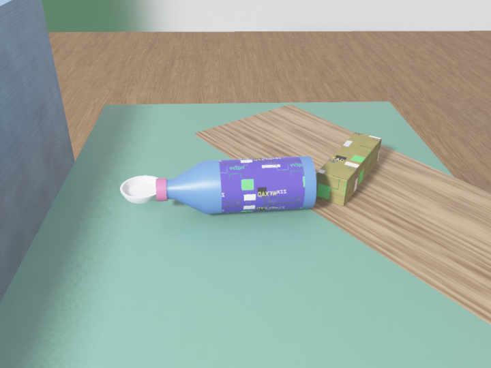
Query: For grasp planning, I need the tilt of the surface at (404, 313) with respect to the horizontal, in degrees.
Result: 0
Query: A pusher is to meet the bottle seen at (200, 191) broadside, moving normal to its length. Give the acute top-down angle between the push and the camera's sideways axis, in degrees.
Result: 83
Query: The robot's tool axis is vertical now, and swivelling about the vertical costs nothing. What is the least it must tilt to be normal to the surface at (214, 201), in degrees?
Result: 90
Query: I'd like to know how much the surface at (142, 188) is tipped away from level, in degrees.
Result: 0
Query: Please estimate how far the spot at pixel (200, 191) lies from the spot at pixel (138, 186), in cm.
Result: 13.6
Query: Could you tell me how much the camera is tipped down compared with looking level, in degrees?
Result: 32
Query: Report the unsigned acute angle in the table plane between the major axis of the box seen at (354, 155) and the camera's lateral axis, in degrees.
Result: 59
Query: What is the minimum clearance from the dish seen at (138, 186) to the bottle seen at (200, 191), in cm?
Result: 1.9
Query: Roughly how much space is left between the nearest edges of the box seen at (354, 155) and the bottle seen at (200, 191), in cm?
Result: 1.2
